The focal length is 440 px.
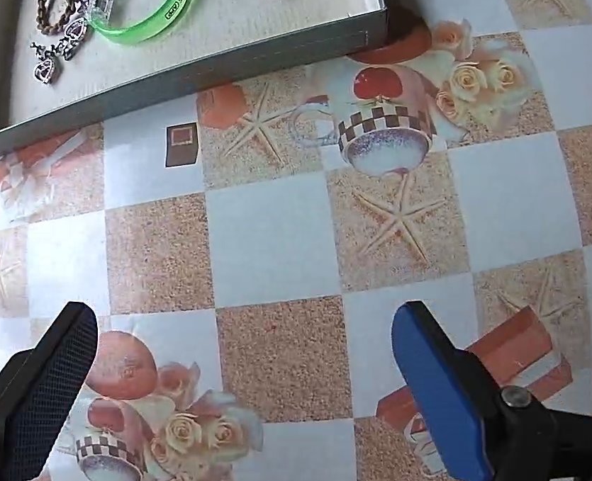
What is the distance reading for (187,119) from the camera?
0.241 meters

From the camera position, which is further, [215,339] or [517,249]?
[215,339]

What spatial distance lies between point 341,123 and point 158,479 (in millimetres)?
226

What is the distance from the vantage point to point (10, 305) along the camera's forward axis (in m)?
0.249

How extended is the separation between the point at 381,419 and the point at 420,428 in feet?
0.067

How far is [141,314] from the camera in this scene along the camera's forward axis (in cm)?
23.2

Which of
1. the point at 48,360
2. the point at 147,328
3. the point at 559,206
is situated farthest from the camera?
the point at 147,328

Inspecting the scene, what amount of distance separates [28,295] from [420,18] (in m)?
0.301

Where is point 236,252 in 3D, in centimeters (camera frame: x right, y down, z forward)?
(-3.1, 0.6, 22.7)

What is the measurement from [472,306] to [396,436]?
7.4 centimetres

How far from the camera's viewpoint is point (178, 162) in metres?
0.239

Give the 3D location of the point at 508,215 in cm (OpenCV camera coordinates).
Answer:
(10.9, -1.0, 20.4)

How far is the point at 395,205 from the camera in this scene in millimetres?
215

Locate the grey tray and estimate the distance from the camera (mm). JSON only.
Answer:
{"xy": [176, 86], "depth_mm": 227}

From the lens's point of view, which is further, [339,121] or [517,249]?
[339,121]

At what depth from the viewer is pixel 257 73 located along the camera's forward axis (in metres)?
0.231

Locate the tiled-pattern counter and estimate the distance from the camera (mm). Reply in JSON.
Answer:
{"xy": [276, 249], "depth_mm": 223}

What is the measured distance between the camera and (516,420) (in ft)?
0.240

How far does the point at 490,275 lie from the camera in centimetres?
20.2
